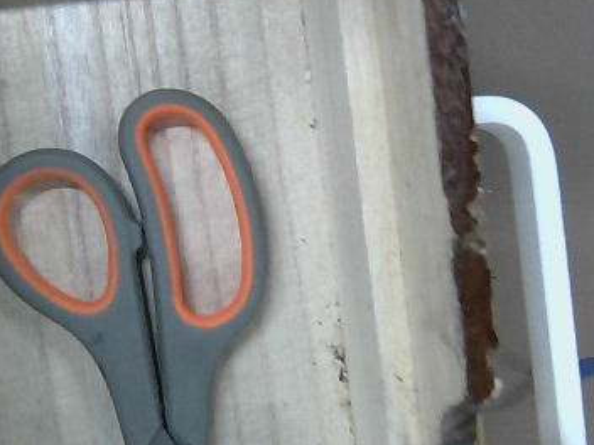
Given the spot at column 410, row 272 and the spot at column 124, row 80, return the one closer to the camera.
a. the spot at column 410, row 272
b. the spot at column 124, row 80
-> a. the spot at column 410, row 272
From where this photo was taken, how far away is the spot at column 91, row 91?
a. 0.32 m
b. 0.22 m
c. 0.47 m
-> b. 0.22 m
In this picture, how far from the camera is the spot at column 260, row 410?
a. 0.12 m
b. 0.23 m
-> b. 0.23 m
